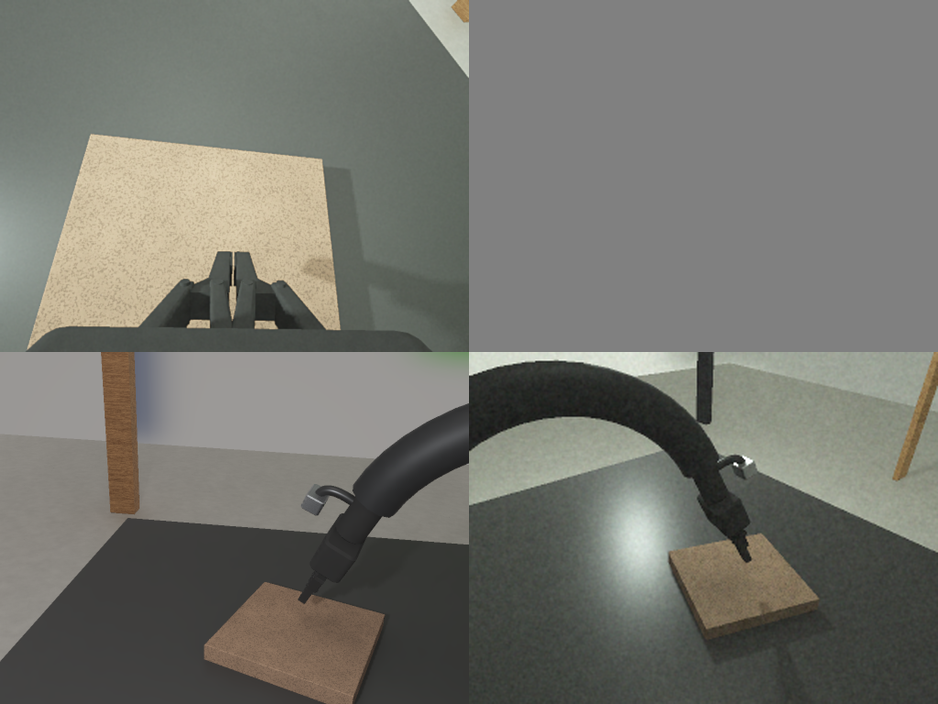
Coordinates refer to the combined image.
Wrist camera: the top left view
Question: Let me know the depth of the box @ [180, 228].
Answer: Close to 199 millimetres.

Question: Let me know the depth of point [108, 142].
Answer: Close to 215 millimetres.

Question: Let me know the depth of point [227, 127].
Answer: Close to 273 millimetres.

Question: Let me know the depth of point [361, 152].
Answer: Close to 292 millimetres.

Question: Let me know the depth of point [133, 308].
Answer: Close to 173 millimetres.

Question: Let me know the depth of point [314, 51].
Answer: Close to 342 millimetres.

